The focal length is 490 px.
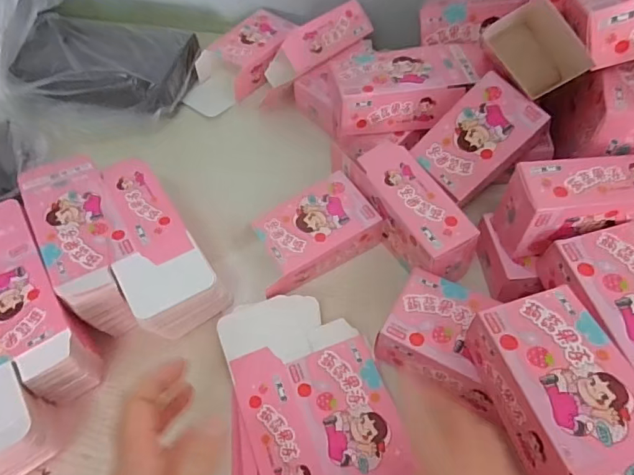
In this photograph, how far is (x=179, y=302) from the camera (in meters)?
0.387

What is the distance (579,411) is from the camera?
0.289 meters

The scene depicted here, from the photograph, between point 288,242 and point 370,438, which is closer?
point 370,438

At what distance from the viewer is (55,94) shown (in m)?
0.579

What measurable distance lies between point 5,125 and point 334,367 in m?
0.432

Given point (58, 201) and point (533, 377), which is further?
point (58, 201)

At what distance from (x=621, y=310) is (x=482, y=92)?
0.730 ft

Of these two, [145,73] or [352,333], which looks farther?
[145,73]

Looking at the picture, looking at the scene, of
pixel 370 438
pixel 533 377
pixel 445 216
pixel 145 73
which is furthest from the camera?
pixel 145 73

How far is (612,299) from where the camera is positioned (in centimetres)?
33.4

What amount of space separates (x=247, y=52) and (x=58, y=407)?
1.446ft

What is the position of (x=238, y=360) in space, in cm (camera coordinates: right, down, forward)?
(-6.6, 10.4, 40.9)

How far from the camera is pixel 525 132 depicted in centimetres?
42.4

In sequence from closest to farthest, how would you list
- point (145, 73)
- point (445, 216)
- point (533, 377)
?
point (533, 377), point (445, 216), point (145, 73)

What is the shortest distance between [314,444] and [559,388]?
0.581ft

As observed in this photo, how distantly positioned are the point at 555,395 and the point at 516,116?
0.807 ft

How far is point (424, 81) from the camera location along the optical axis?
1.567ft

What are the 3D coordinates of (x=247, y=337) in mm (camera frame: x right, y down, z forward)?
(-60, 86, 417)

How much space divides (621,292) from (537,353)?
0.266ft

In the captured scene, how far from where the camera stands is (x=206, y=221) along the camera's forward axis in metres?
0.508

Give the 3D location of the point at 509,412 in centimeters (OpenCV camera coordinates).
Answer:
(12.6, 11.4, 31.8)

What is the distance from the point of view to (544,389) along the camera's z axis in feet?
0.976

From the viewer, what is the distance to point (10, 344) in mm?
366
